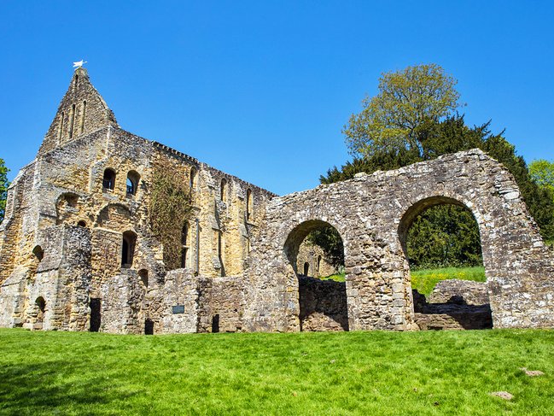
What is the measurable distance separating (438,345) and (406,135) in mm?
28260

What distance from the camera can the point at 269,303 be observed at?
607 inches

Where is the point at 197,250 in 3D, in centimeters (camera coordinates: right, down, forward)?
(-548, 295, 3115)

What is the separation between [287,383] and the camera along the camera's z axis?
760 cm

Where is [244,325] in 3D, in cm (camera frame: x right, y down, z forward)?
(-113, 408, 1575)

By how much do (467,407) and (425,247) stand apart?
24824 mm

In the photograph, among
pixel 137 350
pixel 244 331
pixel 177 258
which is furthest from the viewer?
pixel 177 258

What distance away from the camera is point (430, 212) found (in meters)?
30.7

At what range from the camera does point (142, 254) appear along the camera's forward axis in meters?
25.7

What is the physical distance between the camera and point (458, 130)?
3138 cm

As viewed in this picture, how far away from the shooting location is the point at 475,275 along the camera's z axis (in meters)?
24.2

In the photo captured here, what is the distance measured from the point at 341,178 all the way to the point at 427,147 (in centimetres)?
655

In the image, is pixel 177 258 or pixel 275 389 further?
pixel 177 258

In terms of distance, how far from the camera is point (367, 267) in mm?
13817

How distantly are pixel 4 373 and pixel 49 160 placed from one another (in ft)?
58.7

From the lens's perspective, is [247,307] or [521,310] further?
[247,307]

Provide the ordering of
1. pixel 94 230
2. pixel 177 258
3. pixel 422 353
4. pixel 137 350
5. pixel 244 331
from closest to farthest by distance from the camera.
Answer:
pixel 422 353
pixel 137 350
pixel 244 331
pixel 94 230
pixel 177 258

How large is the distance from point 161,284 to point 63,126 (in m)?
17.7

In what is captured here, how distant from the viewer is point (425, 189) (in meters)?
13.3

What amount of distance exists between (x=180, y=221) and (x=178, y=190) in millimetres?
2169

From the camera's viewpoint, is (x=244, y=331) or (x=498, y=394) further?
(x=244, y=331)

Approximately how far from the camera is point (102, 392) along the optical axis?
23.3 feet

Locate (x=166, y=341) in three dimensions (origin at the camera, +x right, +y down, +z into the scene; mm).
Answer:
(-3128, 3755, 12721)
